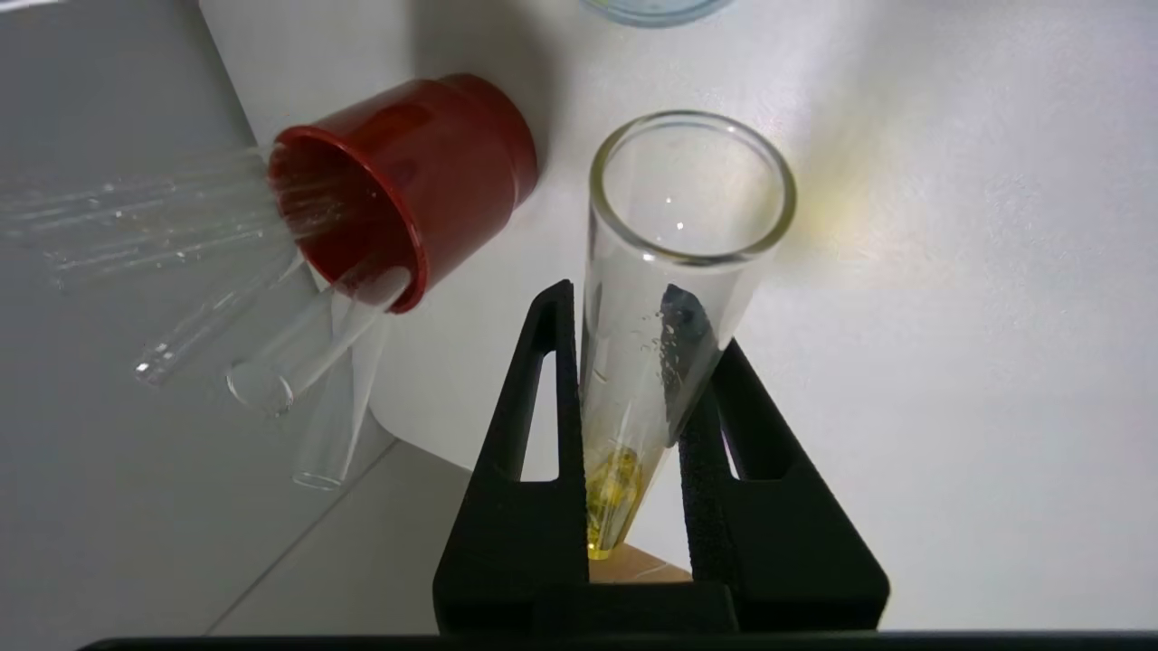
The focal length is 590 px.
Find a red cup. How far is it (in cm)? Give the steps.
Position in the image: (423, 150)
Edges: (373, 96), (451, 271)
Size in the image = sqrt((451 - 373)^2 + (271 - 96)^2) = 192 px
Real size ≈ 7.5 cm
Depth = focal length * real size / size in the image = 590 * 7.5 / 192 = 23.0 cm
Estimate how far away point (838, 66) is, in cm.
19.3
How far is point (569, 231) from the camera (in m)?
0.297
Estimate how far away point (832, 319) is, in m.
0.248
